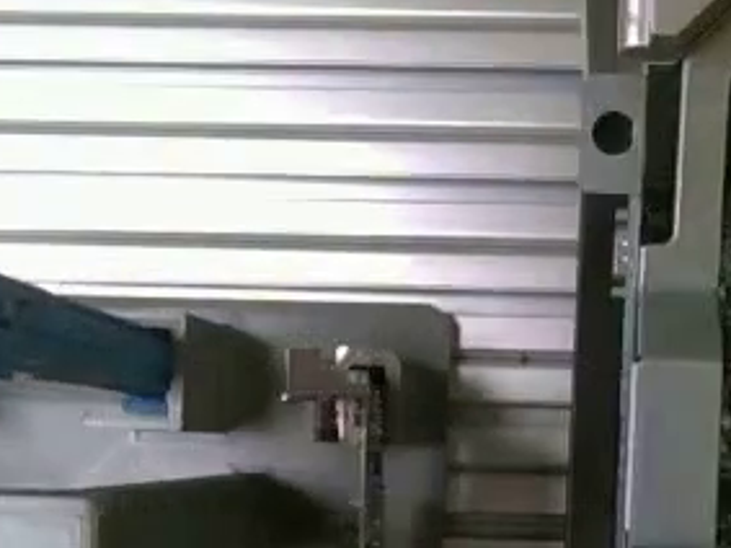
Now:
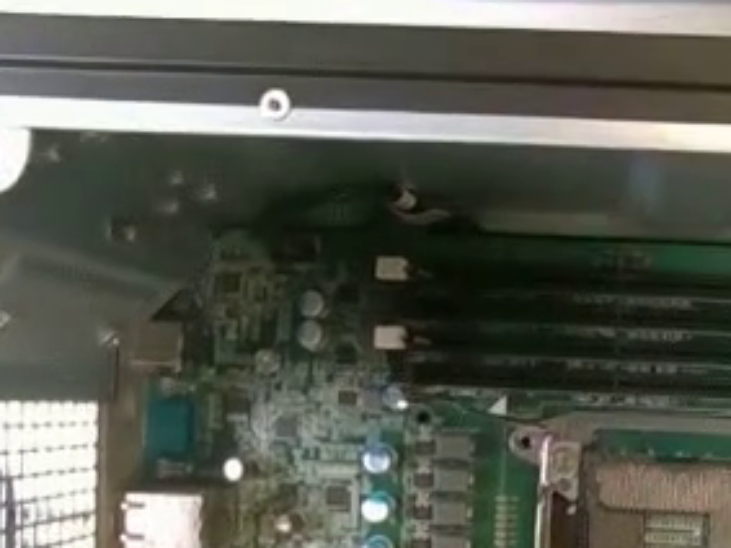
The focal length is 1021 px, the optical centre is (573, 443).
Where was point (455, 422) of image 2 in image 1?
out of view
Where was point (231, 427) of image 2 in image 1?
hidden
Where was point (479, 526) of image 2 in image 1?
out of view
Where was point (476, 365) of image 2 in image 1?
out of view
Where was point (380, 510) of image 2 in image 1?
out of view
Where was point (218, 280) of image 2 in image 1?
hidden
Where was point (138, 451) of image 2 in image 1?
hidden
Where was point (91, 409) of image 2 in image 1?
hidden
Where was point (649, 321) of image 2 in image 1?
out of view
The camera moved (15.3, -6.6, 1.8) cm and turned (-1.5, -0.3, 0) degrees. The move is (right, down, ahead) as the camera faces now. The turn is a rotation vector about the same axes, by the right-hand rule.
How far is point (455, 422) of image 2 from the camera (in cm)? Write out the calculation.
Match in image 1: out of view, so can't triangulate
Depth by eye ≈ 31.9 cm
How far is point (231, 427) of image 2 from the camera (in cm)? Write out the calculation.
Match in image 1: hidden, so can't triangulate
Depth by eye ≈ 32.1 cm
